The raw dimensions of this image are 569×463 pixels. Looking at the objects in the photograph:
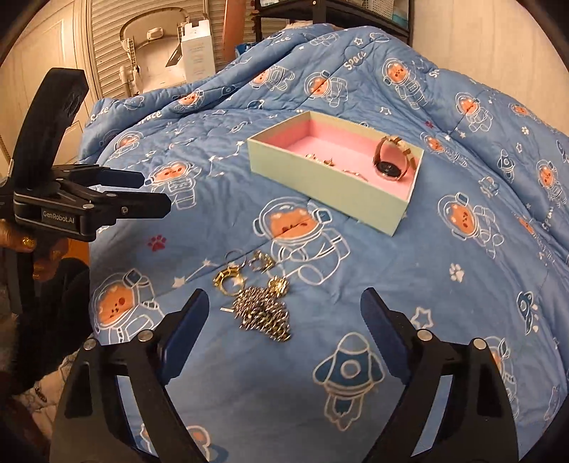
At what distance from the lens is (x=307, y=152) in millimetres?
320

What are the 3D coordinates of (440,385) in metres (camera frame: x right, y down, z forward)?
(0.117, 0.116, 0.099)

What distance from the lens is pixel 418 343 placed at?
0.061 metres

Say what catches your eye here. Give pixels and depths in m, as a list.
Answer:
- gold wristwatch (393, 158): 0.290 m
- pale green box (320, 180): 0.224 m
- white carton (197, 53): 0.549 m

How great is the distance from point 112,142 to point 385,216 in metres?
0.565

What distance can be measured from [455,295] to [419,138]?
0.355 m

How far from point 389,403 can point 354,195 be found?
0.186 meters

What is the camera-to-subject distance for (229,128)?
39.3 cm

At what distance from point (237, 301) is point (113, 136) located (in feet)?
1.773

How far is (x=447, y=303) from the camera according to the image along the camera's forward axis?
0.485 feet

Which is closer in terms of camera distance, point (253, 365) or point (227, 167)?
point (253, 365)

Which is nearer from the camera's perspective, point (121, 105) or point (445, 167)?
point (445, 167)

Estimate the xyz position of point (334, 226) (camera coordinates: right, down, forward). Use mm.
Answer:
(52, -3, 220)

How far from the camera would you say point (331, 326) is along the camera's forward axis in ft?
0.478

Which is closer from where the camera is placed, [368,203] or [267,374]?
[267,374]

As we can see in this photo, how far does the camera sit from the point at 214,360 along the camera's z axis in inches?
4.95

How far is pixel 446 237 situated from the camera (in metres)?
0.200

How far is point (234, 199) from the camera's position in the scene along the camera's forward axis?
0.243 metres
